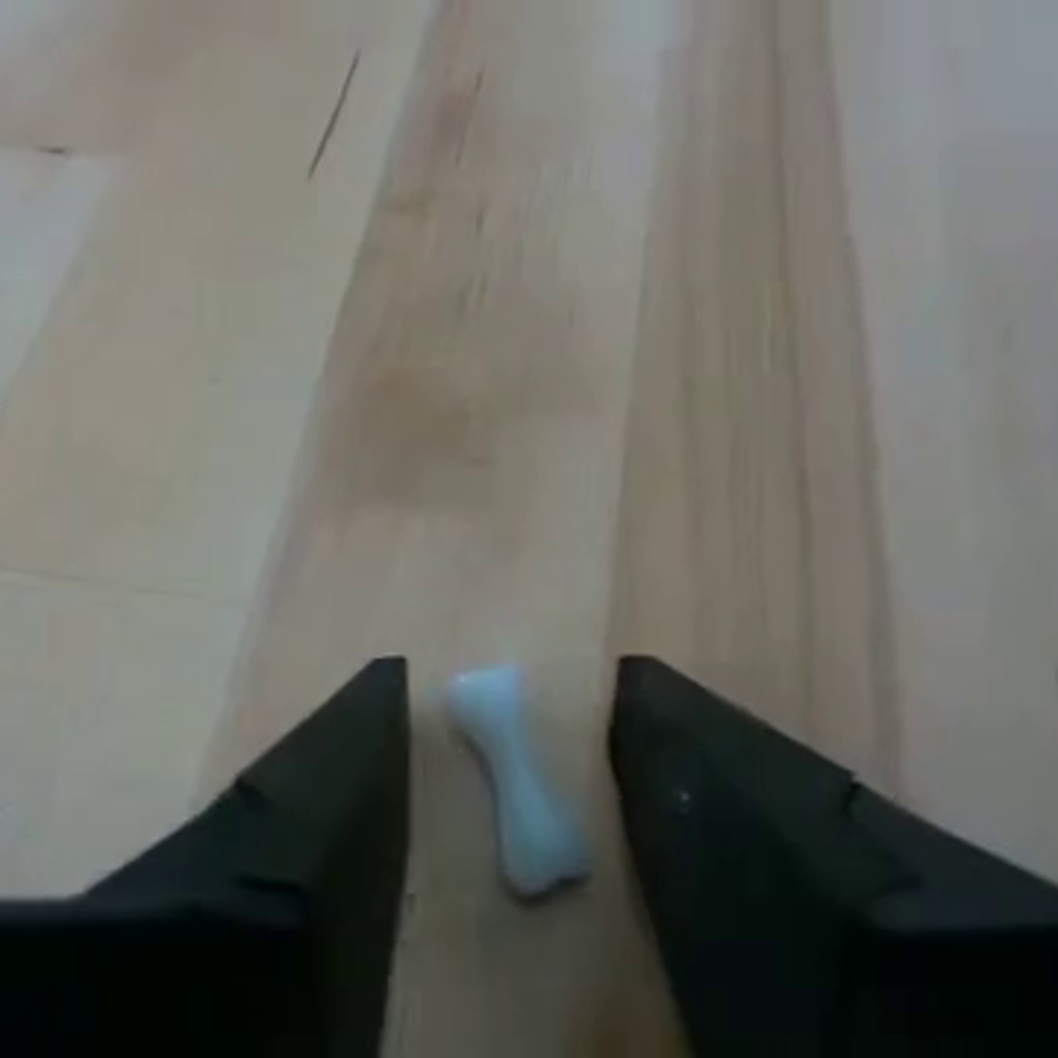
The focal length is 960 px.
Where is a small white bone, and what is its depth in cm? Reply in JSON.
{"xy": [518, 794], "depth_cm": 8.9}
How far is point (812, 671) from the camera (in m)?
0.092
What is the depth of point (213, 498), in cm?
10.7
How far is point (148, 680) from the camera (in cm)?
9.8
